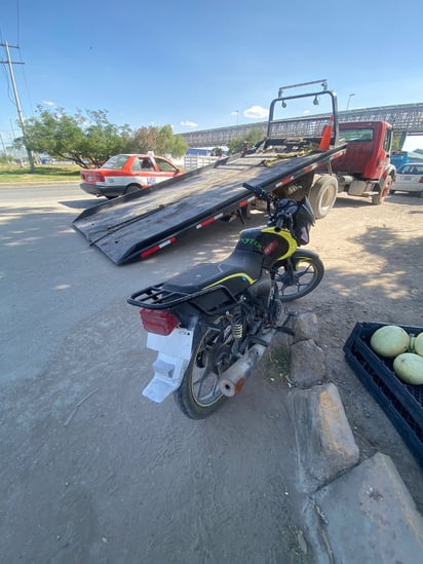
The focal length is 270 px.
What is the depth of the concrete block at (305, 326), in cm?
265.0
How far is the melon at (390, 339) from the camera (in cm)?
214.8
